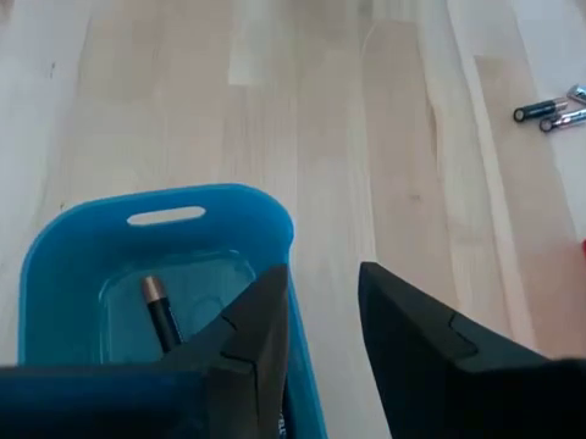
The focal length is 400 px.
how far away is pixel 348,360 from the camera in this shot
8.3 in.
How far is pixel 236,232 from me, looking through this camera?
Its depth is about 7.8 in.
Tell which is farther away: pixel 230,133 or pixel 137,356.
Pixel 230,133 is the farther one.
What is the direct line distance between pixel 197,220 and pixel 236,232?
Somewhere around 0.8 in.
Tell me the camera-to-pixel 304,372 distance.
Roughly 6.8 in.
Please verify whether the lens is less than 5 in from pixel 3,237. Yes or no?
no
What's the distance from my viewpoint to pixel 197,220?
Pixel 197,220 sits about 7.4 in away.
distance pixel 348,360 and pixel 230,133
Around 6.0 in.
